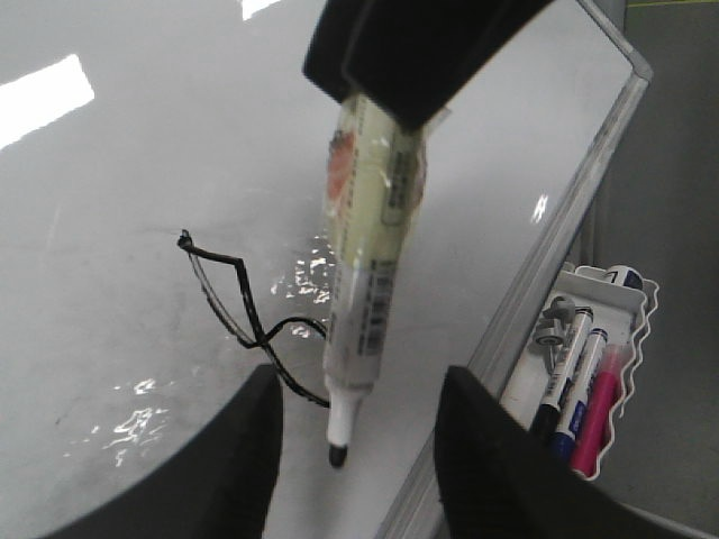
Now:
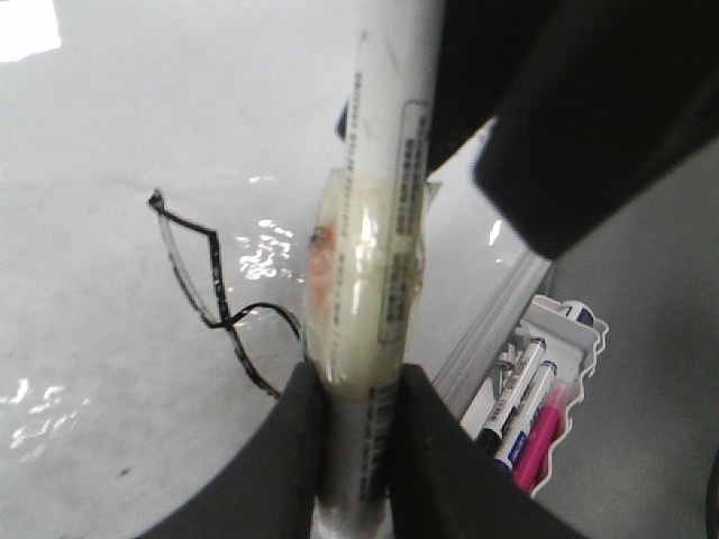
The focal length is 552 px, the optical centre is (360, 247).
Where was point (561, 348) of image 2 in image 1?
[609, 314]
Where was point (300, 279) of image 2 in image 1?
[324, 290]
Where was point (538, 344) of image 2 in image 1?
[585, 313]
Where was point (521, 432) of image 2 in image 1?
[579, 402]
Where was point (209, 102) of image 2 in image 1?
[219, 141]
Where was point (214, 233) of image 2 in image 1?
[239, 260]
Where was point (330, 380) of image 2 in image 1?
moved
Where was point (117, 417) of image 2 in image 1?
[176, 439]
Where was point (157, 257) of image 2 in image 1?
[192, 292]
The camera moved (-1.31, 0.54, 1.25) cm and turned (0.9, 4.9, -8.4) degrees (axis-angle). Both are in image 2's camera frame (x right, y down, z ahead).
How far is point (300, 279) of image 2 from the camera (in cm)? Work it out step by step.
Same point in image 1: (324, 290)
Lens distortion: small
Without the rotation = (324, 290) rotated by (-0.9, -4.9, 8.4) degrees = (270, 290)
Shift in x = 270 − 300 = -30 px
Pixels from centre = 270 − 360 = -90 px
Depth = (focal length × move right − pixels from centre × move ahead) ÷ shift = (552 × (-1.31) − (-90) × 1.25) ÷ (-30) = (-723.12 − (-112.5)) ÷ (-30) = -610.62 ÷ (-30) = 20.4 cm
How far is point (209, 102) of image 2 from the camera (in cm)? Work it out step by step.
Same point in image 1: (219, 141)
Lens distortion: small
Without the rotation = (219, 141) rotated by (-0.9, -4.9, 8.4) degrees = (185, 124)
Shift in x = 185 − 209 = -24 px
Pixels from centre = 185 − 360 = -175 px
Depth = (focal length × move right − pixels from centre × move ahead) ÷ shift = (552 × (-1.31) − (-175) × 1.25) ÷ (-24) = (-723.12 − (-218.75)) ÷ (-24) = -504.37 ÷ (-24) = 21.0 cm
